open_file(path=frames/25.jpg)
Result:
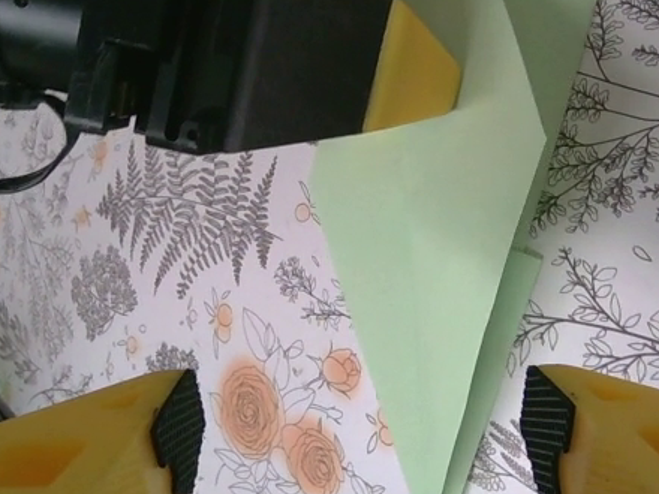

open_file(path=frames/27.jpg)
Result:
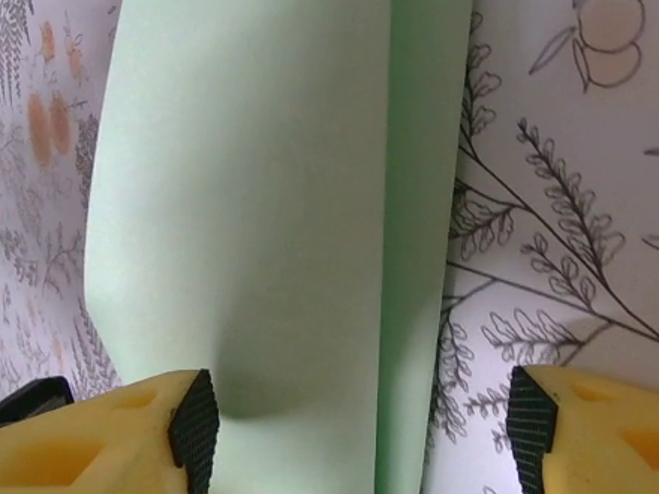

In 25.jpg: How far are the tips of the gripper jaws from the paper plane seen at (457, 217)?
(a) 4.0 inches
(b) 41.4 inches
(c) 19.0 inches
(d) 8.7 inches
a
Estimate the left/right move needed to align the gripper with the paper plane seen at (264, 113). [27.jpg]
0.5 inches left
